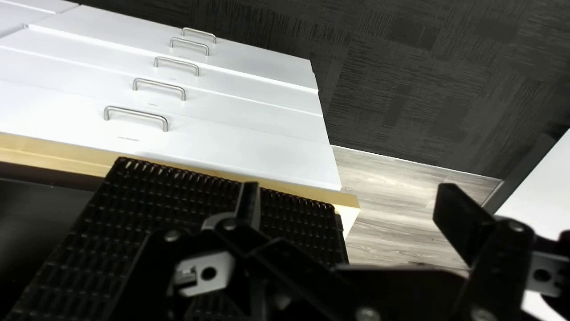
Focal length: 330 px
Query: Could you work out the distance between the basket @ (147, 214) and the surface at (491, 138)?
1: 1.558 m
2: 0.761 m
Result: 1
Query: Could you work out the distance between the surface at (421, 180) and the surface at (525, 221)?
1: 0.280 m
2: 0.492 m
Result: 2
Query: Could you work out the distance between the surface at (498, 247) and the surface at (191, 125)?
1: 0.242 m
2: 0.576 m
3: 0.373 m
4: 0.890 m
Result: 2
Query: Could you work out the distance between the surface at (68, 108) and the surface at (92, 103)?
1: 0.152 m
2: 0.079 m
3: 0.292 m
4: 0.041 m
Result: 4
